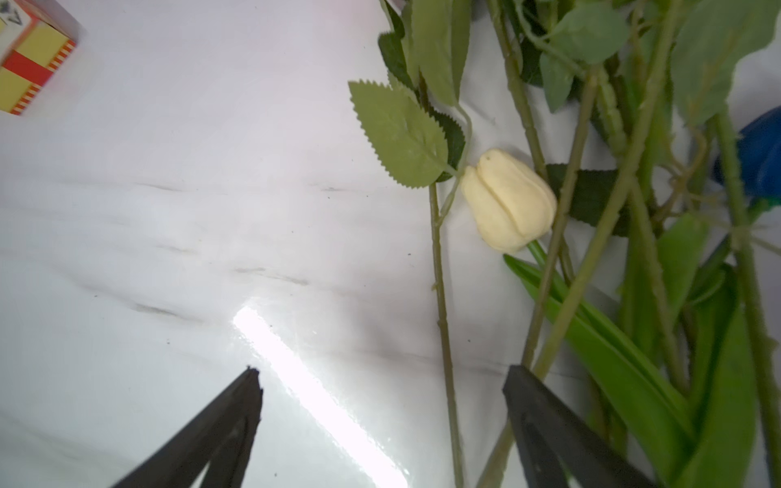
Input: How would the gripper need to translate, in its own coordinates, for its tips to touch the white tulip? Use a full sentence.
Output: In gripper coordinates, the offset from the fingertips to the white tulip is 2.0 inches to the right, 2.0 inches up and 1.7 inches forward.
